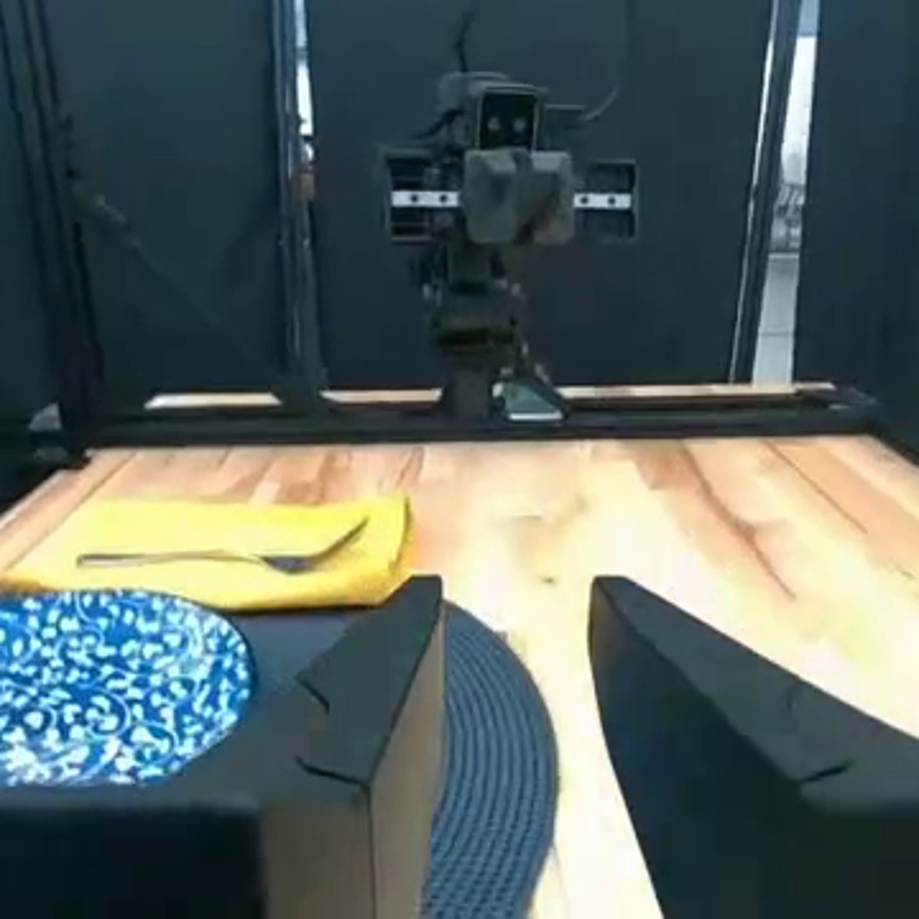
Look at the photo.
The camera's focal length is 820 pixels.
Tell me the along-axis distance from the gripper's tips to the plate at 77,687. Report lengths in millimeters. 227 mm
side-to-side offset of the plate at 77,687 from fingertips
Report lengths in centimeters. left 18.1 cm
